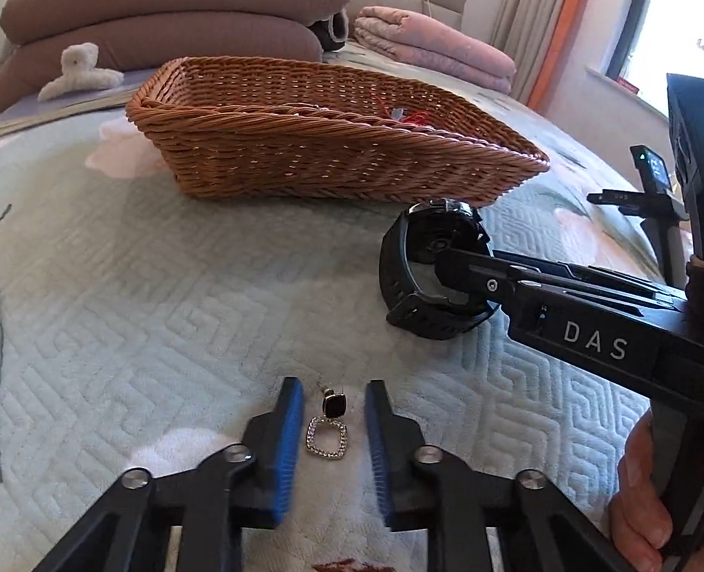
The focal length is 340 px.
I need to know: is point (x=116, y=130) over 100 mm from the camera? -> yes
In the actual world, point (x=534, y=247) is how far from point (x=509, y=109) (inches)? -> Close to 37.5 in.
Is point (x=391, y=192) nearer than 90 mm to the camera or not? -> no
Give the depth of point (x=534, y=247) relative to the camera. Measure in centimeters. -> It's roughly 25.0 cm from the lens.
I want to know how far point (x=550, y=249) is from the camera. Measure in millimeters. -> I'd estimate 254 mm.
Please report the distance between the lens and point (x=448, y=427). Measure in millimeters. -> Its depth is about 125 mm.
